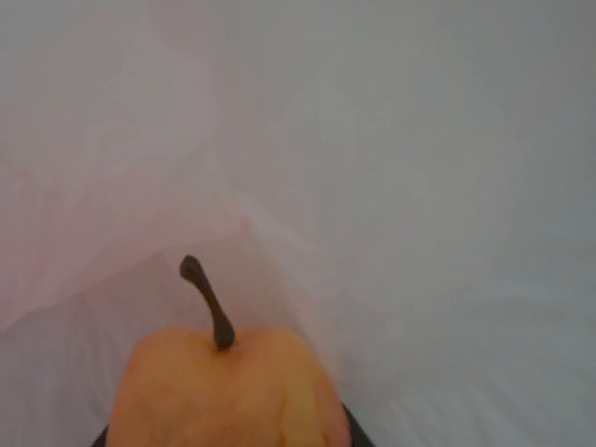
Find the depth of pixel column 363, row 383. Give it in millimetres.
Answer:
105 millimetres from the camera.
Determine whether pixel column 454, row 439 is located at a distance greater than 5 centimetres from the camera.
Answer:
yep
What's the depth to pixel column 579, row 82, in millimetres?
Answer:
It's about 128 millimetres away.
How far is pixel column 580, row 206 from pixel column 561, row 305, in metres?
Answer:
roughly 0.029 metres
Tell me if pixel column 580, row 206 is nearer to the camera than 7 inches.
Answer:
yep
